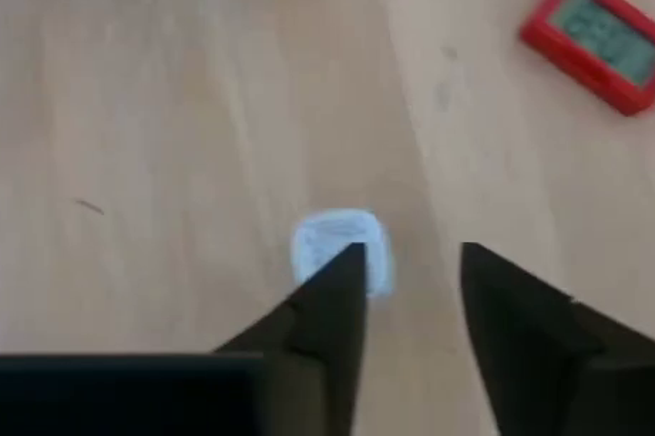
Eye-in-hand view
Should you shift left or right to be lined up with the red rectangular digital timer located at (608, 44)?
right
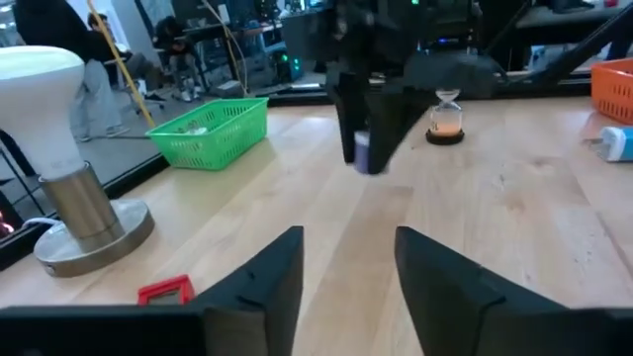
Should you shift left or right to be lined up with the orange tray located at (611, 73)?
right
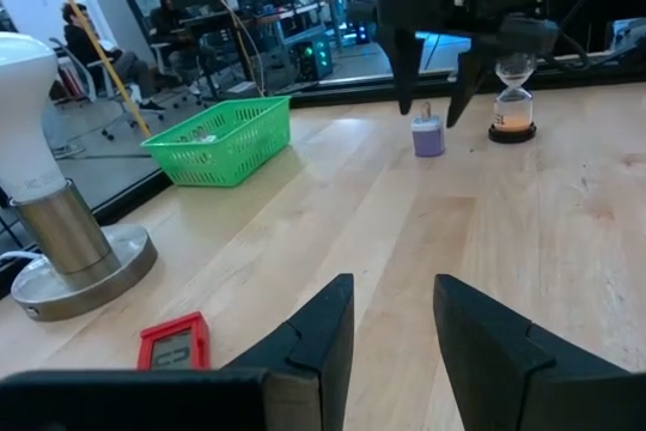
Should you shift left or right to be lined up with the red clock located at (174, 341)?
left
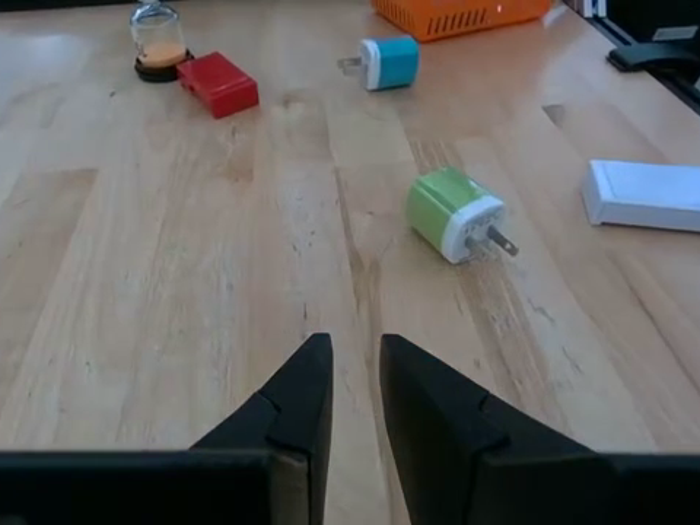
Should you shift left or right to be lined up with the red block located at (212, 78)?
left
